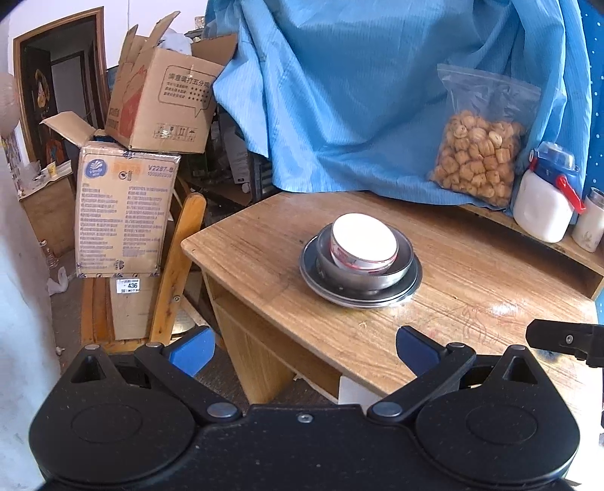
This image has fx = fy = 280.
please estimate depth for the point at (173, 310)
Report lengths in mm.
I'd estimate 643 millimetres.
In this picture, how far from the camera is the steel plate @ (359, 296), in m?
Maybe 0.328 metres.
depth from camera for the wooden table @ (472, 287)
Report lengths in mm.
Approximately 373 millimetres.
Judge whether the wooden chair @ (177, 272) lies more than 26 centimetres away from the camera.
Yep
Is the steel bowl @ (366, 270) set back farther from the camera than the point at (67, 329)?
Nope
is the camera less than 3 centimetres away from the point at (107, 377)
Nope
